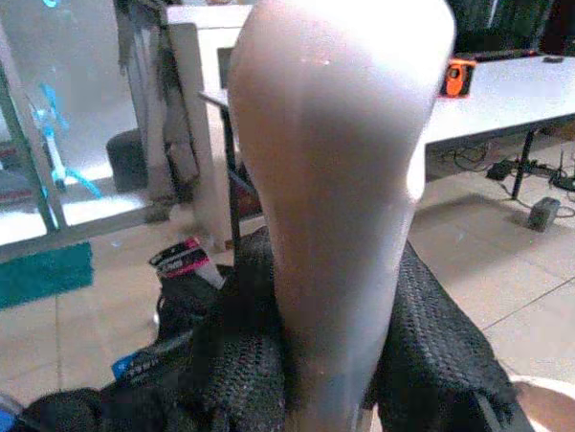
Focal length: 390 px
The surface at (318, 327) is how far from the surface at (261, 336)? Around 0.3 inches.
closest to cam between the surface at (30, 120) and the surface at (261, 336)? That's the surface at (261, 336).
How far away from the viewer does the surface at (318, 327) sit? Roughly 2.4 inches.
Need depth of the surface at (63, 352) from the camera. 42.4 inches.
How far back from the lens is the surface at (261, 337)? 2.4 inches.
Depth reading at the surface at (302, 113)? About 2.6 inches from the camera.
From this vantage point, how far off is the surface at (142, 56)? 56.4 inches, roughly.
